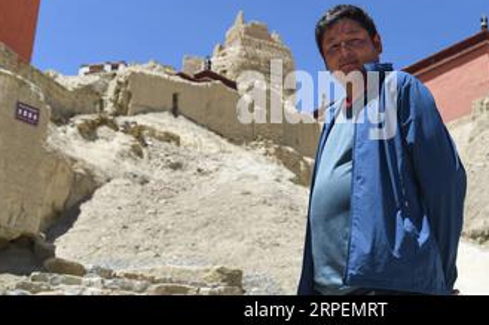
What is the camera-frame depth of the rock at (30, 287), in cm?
491.2
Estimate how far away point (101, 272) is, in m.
6.53
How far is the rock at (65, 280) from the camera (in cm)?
537.1
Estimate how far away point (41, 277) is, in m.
5.23
